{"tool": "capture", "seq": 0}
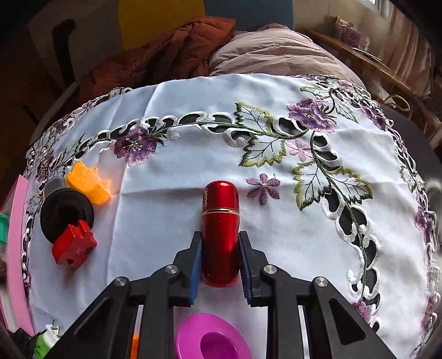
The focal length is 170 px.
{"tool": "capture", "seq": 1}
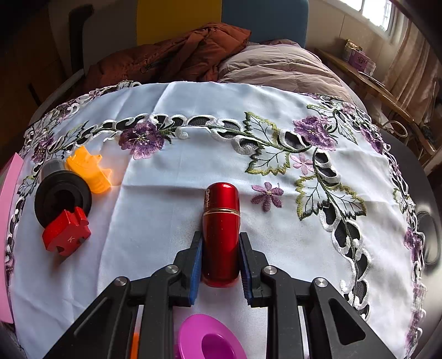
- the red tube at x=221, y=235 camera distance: 0.103 m
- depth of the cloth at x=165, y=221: 0.126 m
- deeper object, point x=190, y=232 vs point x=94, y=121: Point x=94, y=121
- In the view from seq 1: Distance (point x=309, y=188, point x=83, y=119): 0.331 m
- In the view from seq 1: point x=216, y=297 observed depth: 0.102 m
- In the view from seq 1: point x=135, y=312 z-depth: 0.060 m
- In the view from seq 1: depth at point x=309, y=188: 0.145 m
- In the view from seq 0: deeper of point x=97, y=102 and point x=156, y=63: Point x=156, y=63
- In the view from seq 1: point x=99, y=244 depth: 0.111 m
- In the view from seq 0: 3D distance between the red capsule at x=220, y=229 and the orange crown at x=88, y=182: 0.129 m
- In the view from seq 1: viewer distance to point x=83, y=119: 0.190 m
